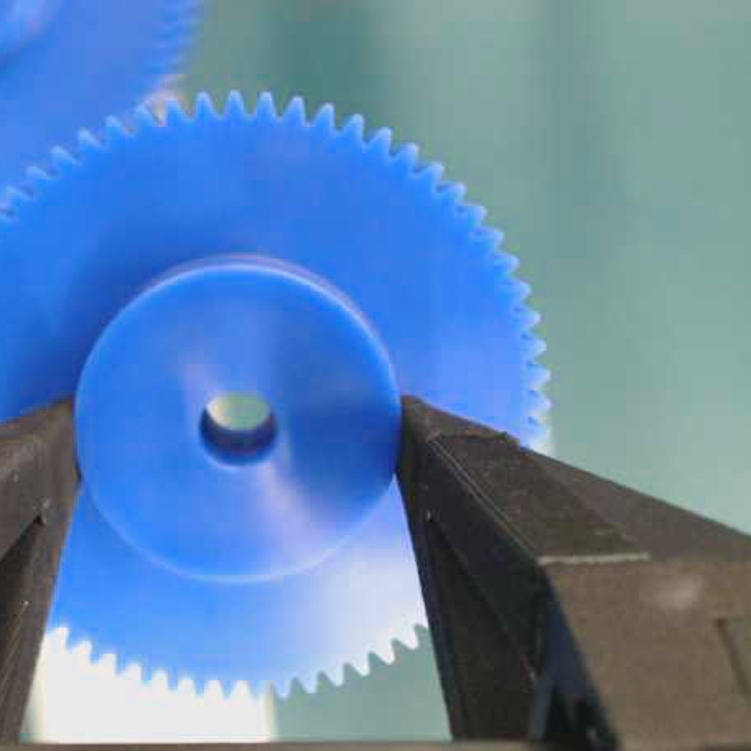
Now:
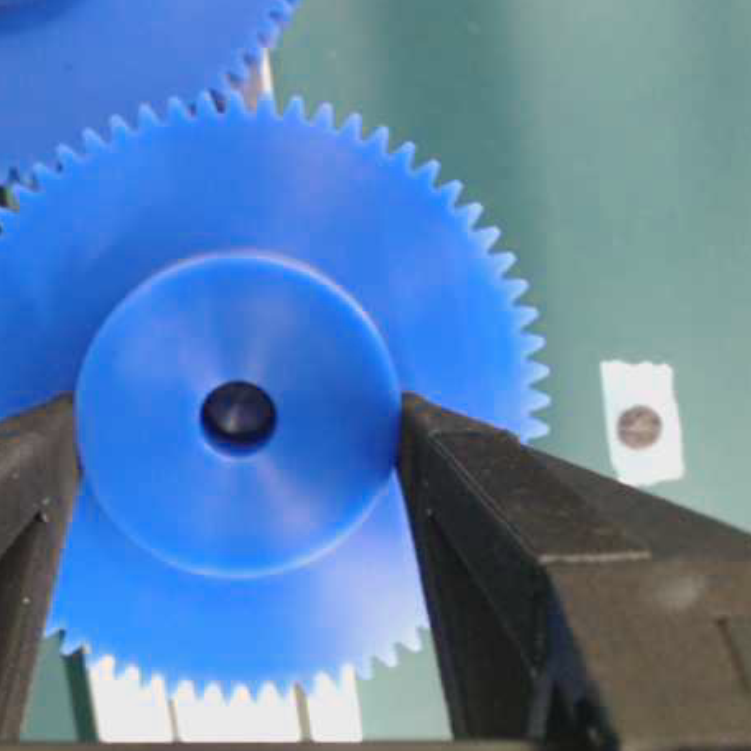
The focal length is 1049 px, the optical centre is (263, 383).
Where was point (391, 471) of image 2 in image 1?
moved
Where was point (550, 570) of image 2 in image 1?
on the gripper
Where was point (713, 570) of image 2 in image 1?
on the gripper
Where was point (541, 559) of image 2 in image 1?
on the gripper
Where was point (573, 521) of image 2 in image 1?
on the gripper
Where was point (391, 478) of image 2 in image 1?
moved
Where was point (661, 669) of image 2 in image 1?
on the gripper
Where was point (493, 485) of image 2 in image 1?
on the gripper
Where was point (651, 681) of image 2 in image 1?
on the gripper
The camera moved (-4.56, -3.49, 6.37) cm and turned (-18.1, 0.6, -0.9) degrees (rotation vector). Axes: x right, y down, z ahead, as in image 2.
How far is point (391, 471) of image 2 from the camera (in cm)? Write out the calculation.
Same point in image 1: it moved, so can't triangulate
Estimated depth ≈ 15.5 cm
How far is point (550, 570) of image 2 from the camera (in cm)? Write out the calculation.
Same point in image 1: it moves with the camera, so can't triangulate
Estimated depth ≈ 9.2 cm
